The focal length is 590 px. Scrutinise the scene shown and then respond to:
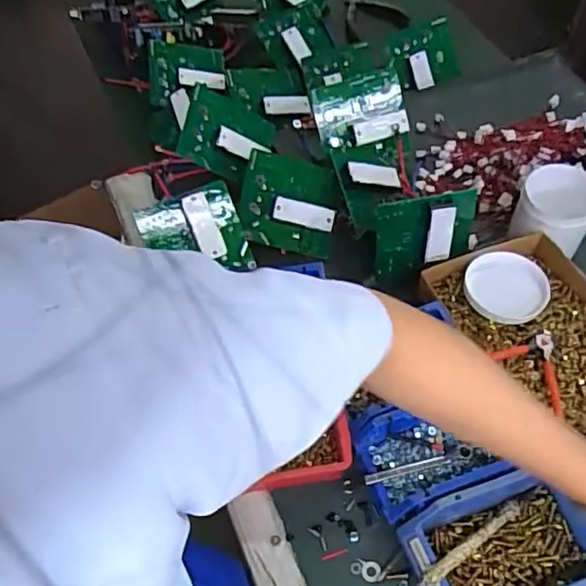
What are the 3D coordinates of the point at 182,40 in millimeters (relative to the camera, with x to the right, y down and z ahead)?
(-194, -443, 1139)

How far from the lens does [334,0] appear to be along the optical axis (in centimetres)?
123.2

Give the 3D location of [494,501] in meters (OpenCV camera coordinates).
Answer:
(0.205, 0.211, 0.574)

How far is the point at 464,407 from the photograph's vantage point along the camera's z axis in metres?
0.385

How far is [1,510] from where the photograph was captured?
0.190m

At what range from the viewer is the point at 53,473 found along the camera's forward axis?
0.663 ft

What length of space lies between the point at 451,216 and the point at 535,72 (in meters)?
0.433

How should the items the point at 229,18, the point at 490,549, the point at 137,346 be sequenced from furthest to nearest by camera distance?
the point at 229,18
the point at 490,549
the point at 137,346

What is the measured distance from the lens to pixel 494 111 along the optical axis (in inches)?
36.84

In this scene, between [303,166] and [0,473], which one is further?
[303,166]

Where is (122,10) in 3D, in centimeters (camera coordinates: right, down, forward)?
(-31.5, -51.8, 120.2)

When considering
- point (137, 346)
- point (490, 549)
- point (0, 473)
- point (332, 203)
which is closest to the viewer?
point (0, 473)

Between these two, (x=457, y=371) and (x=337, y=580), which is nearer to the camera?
(x=457, y=371)

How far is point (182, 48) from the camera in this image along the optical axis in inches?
44.28

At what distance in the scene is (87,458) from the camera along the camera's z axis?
0.694 ft

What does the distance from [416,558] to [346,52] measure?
0.803 m

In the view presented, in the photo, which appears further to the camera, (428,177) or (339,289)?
(428,177)

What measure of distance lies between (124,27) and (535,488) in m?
1.105

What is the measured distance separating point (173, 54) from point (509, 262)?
72.7 cm

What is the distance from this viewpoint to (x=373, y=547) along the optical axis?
594mm

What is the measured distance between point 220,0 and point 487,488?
3.647 feet

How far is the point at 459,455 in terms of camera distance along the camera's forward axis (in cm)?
60.6

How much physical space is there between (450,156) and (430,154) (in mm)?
30
